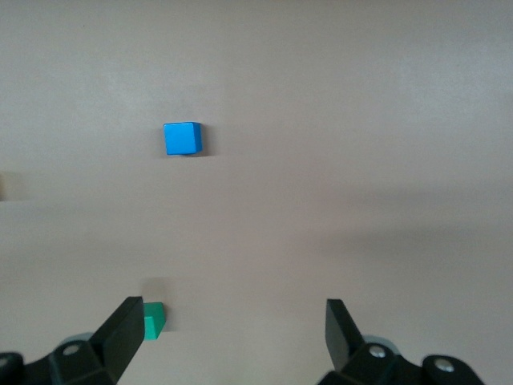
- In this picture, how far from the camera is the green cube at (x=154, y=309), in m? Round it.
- 0.59 metres
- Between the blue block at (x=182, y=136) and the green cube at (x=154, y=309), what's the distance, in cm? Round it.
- 33 centimetres
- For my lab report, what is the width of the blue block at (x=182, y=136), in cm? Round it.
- 6 centimetres
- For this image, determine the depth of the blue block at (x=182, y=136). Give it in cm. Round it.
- 49 centimetres
